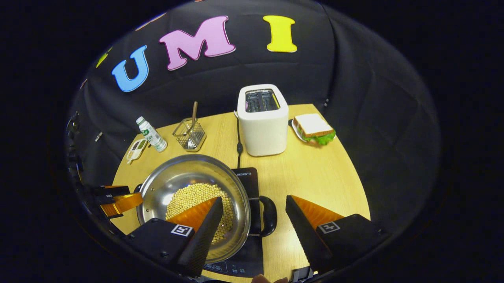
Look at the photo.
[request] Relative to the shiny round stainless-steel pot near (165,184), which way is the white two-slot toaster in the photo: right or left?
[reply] Right.
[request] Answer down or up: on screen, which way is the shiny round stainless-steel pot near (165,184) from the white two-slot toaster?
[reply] Down.
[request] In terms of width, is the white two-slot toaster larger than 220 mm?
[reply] No.
